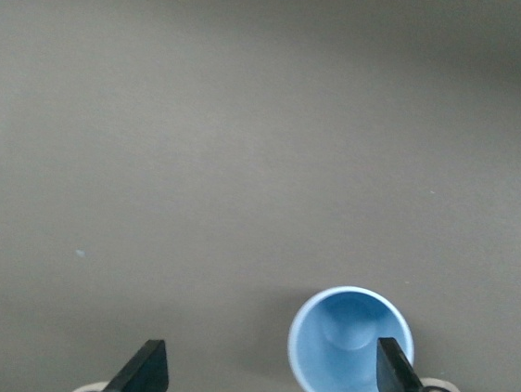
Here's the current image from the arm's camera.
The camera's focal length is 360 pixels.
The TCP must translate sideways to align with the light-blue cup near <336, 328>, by 4.8 cm right.
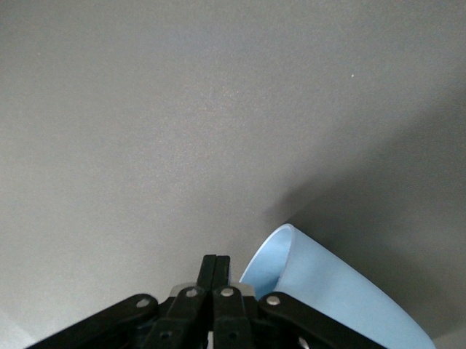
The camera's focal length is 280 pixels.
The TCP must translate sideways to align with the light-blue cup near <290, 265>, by 3.7 cm right.
